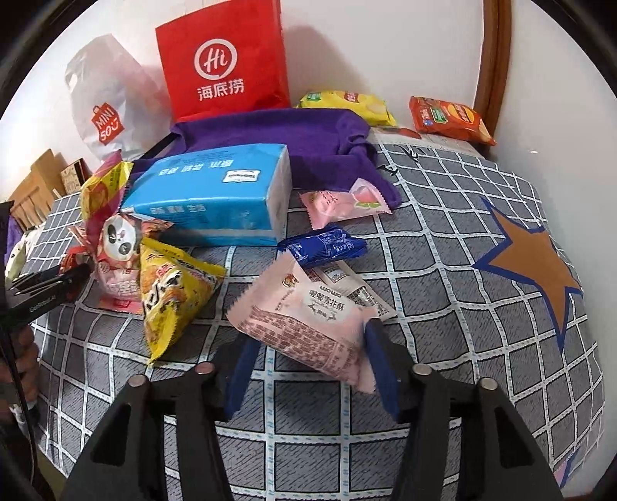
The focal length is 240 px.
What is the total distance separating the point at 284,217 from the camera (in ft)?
0.664

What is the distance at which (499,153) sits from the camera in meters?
0.398

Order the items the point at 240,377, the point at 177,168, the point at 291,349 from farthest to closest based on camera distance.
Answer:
the point at 177,168 > the point at 291,349 > the point at 240,377

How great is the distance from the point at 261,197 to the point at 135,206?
11.9cm

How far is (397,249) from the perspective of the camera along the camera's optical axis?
0.611ft

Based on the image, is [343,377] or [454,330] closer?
[343,377]

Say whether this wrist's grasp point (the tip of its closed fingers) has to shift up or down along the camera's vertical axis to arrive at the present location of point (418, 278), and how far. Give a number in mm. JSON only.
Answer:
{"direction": "up", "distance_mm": 24}

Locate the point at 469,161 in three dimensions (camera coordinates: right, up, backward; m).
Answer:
(0.244, 0.158, -0.289)

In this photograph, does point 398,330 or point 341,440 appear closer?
point 341,440

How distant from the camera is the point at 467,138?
372 millimetres

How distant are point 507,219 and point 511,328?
15.8cm

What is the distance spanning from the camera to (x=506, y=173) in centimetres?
28.8

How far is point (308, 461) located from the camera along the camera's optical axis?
0.321 ft

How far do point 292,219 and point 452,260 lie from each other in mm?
146

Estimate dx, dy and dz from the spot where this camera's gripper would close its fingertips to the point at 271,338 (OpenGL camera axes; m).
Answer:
(-0.020, 0.003, 0.029)

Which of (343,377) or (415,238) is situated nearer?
(343,377)

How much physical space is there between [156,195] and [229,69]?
1.020 feet

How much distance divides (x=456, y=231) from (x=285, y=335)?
190 millimetres

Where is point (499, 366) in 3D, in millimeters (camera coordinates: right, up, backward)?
(129, -72, -114)

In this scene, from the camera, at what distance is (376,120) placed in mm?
361

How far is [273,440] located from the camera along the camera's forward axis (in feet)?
0.345

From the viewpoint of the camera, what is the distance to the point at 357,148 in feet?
0.746

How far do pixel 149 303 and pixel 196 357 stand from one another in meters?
0.044

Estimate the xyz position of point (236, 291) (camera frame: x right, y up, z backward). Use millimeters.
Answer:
(-56, -21, -169)

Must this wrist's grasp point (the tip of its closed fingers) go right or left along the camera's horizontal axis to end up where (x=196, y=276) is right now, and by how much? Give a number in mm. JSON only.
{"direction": "left", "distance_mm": 72}

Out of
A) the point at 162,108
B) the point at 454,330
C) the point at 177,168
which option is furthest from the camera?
the point at 162,108

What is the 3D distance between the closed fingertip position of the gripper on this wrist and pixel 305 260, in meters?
0.042
